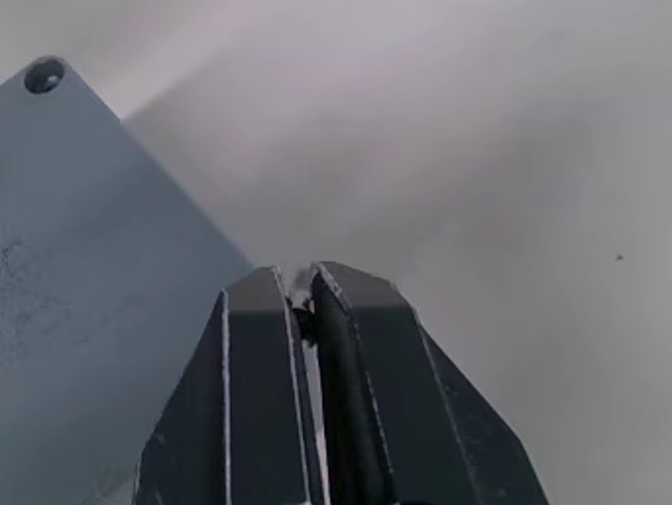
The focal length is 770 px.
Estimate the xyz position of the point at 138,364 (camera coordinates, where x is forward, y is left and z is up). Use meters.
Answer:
(0.107, 0.028, -0.016)

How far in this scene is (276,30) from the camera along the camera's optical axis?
0.19m

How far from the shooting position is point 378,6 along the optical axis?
19.1cm

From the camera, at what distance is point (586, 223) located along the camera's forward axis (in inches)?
6.41

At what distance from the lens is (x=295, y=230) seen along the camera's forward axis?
6.61 inches

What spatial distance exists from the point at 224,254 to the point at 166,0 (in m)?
0.11

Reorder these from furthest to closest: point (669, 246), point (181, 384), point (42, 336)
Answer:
point (669, 246) → point (42, 336) → point (181, 384)

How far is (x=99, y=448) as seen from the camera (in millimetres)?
102

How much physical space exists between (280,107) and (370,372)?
119 mm

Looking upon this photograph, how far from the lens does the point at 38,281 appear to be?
114mm

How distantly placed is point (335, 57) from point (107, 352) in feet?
0.34

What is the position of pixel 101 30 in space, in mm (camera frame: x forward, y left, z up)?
(196, 61, 58)

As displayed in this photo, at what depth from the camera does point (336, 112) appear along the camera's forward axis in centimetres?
18.0

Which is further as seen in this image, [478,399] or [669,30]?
[669,30]

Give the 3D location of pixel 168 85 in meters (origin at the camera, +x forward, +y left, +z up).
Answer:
(0.187, 0.042, 0.041)

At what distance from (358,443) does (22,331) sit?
0.209 feet

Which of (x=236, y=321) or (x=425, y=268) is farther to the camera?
(x=425, y=268)

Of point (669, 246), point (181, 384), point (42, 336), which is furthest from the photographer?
point (669, 246)

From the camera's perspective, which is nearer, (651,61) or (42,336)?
(42,336)

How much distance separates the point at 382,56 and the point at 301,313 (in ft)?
0.37

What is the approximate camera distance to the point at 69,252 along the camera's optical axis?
4.57 inches

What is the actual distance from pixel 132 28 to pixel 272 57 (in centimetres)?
3.9

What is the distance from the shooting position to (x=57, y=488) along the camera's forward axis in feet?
0.33
